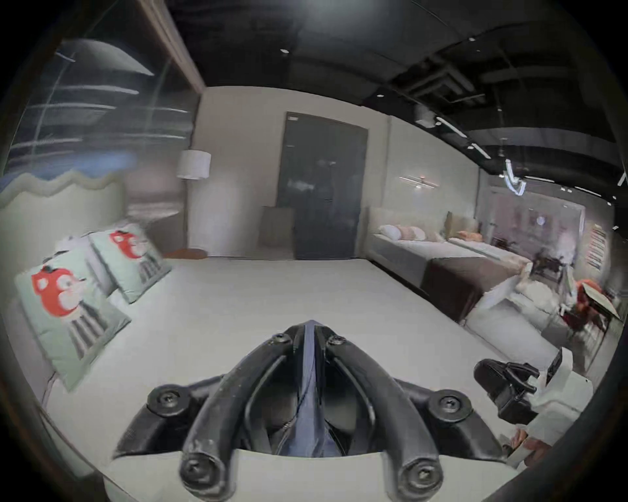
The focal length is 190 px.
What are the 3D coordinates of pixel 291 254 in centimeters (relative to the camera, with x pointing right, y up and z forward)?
(-22.4, -4.0, 177.9)

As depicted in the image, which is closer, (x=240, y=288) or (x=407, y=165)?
(x=240, y=288)

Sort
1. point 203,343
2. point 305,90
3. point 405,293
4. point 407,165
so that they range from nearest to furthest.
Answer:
1. point 203,343
2. point 405,293
3. point 305,90
4. point 407,165

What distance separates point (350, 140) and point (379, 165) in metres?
0.680

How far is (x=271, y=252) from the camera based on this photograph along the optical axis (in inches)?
69.65

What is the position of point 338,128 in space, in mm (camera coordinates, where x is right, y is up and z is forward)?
(382, 1992, 2595)

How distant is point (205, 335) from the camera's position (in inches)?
20.56

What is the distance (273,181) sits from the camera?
2595 millimetres

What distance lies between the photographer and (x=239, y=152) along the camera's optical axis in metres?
2.328

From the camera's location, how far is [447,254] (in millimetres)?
2061

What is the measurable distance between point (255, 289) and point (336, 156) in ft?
8.519

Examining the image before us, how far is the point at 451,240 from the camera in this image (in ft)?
11.786

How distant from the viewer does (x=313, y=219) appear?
2953 mm

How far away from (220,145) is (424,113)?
385.2 centimetres

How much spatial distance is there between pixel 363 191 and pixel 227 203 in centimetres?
221.5

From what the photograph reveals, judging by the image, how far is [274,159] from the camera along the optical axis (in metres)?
2.502

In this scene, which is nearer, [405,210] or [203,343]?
[203,343]

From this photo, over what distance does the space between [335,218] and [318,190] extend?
0.545m

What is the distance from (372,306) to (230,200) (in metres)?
2.445

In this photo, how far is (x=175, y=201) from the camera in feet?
6.262

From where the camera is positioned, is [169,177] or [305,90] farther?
[305,90]

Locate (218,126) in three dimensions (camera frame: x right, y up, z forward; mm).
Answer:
(-1421, 1840, 2121)

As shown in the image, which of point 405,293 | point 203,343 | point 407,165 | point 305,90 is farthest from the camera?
point 407,165
